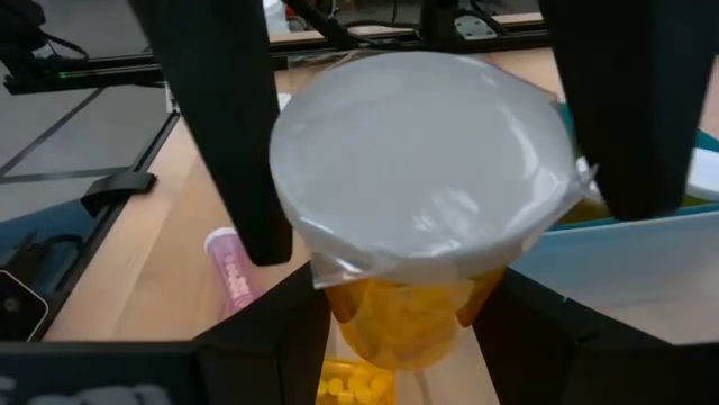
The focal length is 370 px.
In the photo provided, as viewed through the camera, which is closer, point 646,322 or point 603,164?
point 603,164

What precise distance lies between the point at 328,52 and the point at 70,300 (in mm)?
441

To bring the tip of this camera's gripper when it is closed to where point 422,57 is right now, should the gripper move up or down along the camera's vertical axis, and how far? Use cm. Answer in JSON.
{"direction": "up", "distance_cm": 4.4}

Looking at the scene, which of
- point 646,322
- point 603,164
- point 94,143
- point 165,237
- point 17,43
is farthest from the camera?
point 94,143

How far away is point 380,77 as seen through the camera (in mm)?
61

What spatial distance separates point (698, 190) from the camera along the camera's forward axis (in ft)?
0.645

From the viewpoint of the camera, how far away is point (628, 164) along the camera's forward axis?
54 mm

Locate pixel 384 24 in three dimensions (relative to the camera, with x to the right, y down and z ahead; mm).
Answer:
(39, -296, 596)

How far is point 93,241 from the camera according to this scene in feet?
0.949

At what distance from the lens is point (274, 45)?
56.3 centimetres

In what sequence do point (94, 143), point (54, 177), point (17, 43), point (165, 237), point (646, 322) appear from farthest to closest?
point (94, 143), point (54, 177), point (17, 43), point (165, 237), point (646, 322)

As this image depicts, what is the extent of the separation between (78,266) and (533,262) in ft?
1.026

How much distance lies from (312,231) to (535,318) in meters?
0.048

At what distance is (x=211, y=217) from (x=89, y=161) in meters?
2.159

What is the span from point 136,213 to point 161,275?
8.5cm

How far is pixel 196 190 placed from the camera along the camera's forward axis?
332 millimetres

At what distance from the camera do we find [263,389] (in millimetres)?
54

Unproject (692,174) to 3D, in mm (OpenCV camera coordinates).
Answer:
(187, -16, 203)

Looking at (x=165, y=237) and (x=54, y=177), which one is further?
(x=54, y=177)

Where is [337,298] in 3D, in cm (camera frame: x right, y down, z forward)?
(-0.5, 1.9, 7.2)

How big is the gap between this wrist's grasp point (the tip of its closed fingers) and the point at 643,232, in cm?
15.5

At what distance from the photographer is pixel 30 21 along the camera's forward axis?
1.632ft

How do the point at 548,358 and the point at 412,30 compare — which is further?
the point at 412,30

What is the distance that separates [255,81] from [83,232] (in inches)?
13.28

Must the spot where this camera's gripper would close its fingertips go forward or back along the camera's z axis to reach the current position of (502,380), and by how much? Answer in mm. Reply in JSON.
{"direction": "back", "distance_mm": 28}

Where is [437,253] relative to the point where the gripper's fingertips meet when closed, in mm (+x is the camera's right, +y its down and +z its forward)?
(-1, -13, -66)

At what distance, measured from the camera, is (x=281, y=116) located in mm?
58
